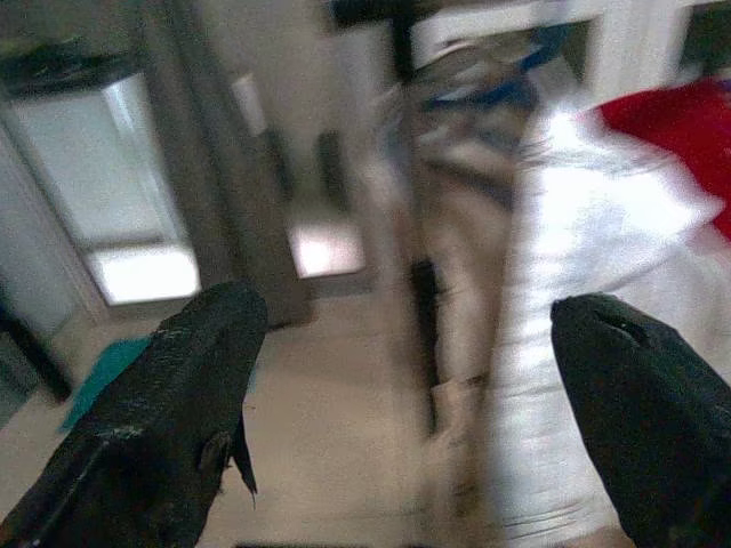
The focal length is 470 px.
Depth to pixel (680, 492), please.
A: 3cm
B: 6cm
B

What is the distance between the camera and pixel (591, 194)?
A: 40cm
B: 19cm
B

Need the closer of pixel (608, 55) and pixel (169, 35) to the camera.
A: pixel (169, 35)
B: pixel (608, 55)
B

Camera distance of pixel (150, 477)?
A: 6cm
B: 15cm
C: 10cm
A

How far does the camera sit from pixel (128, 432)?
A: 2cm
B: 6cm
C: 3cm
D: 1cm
B

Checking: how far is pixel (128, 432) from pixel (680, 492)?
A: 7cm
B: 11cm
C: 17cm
A

